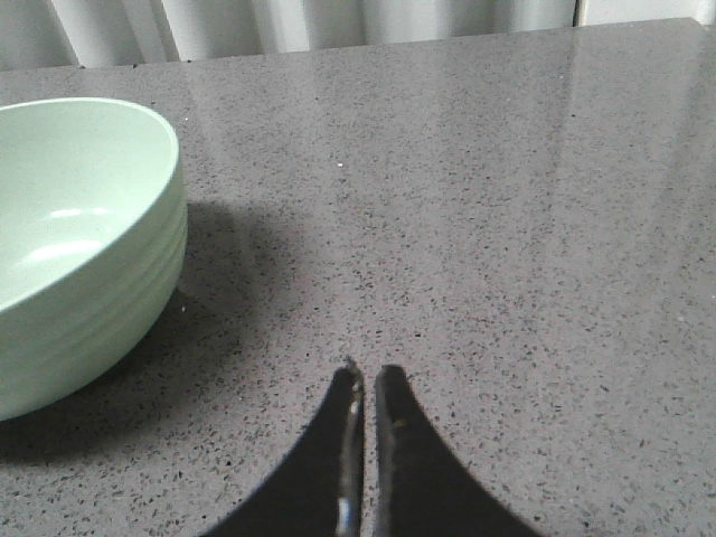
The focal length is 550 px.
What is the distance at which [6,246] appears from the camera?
33.4 centimetres

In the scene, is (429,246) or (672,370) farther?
(429,246)

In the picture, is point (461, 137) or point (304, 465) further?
point (461, 137)

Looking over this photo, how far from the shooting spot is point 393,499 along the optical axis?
6.8 cm

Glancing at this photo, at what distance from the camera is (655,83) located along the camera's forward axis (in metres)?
0.47

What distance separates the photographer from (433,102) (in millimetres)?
485

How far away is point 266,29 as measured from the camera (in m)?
0.63

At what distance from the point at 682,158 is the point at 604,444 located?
24.2 centimetres

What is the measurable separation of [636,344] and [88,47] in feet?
2.15

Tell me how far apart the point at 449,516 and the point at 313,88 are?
0.51m

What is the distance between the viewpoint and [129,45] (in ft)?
2.11

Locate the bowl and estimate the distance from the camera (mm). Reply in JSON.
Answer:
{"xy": [78, 236], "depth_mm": 342}

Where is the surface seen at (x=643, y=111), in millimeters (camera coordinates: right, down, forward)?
(221, -114, 434)

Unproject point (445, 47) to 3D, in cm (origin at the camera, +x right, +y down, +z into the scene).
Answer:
(8.8, -22.0, 58.0)

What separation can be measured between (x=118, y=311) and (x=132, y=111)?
0.13 metres

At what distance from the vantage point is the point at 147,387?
0.897 feet

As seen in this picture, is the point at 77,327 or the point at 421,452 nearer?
the point at 421,452

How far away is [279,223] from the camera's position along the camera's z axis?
370 mm
